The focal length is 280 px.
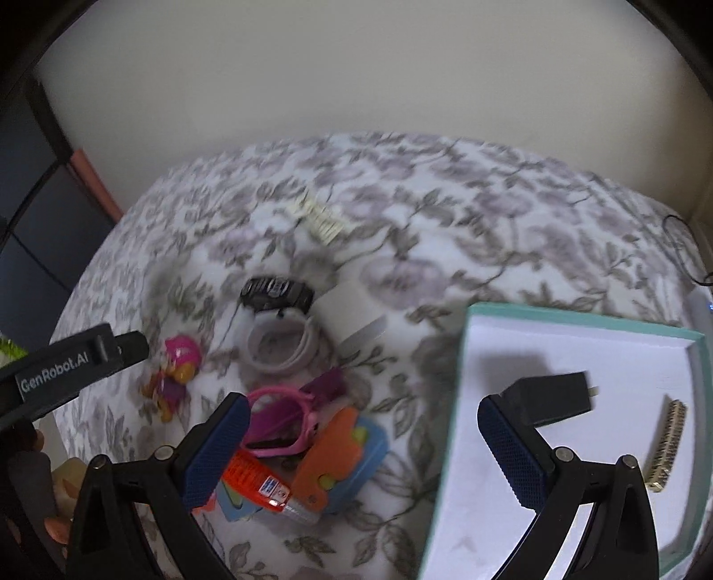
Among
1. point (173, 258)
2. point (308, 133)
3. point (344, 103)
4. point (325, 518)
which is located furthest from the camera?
point (308, 133)

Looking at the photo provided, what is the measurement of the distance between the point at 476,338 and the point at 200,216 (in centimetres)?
42.6

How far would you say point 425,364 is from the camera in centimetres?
19.2

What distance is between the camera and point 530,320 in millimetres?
170

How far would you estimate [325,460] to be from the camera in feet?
0.498

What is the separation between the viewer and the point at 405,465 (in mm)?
160

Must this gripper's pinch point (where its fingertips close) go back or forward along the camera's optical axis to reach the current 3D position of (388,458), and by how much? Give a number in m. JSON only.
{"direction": "forward", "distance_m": 0.035}

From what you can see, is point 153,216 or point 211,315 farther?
point 153,216

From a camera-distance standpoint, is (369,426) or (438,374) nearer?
(369,426)

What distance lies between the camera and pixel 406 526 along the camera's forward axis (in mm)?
137

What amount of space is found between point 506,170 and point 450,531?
0.387m

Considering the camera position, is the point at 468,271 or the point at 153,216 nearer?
the point at 468,271

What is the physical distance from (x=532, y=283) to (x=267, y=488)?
257 mm

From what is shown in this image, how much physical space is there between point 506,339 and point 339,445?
14.0 cm

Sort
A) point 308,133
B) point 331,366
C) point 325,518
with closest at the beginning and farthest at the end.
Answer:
point 325,518, point 331,366, point 308,133

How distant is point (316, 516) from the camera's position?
0.140 meters

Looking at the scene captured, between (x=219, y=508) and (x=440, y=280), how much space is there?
0.871ft

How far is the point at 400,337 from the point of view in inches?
8.10

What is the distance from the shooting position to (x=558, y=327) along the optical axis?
0.169 meters

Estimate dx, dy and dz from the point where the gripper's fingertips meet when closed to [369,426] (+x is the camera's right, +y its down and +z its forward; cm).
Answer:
(0.4, 3.3, 3.0)

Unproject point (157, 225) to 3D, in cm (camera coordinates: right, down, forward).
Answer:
(-39.4, -17.2, 40.3)

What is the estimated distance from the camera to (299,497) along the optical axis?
140 mm

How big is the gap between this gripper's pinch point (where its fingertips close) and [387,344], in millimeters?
79

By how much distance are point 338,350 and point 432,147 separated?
328mm

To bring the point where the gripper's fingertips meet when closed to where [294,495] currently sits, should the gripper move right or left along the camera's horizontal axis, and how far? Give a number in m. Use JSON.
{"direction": "left", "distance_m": 0.043}

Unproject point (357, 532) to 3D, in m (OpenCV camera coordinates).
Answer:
(-0.003, 0.145, 0.140)

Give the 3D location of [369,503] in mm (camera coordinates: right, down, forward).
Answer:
(5, 125, 150)
